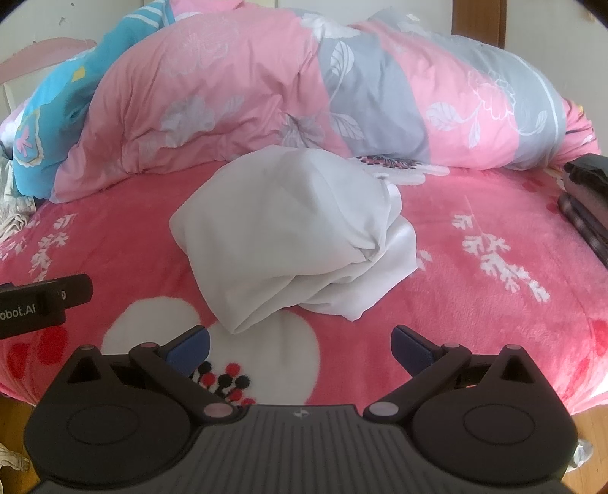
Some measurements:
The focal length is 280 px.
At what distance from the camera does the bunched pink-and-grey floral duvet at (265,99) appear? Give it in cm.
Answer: Roughly 40 centimeters from the viewpoint.
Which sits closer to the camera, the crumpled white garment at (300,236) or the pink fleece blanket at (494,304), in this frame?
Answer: The crumpled white garment is nearer.
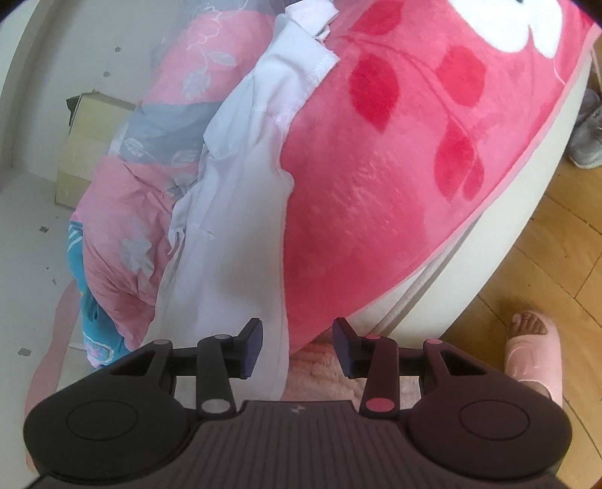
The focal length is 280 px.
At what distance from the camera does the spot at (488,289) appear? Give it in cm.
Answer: Roughly 51 centimeters from the viewpoint.
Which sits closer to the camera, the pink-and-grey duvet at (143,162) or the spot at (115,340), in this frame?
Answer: The pink-and-grey duvet at (143,162) is nearer.
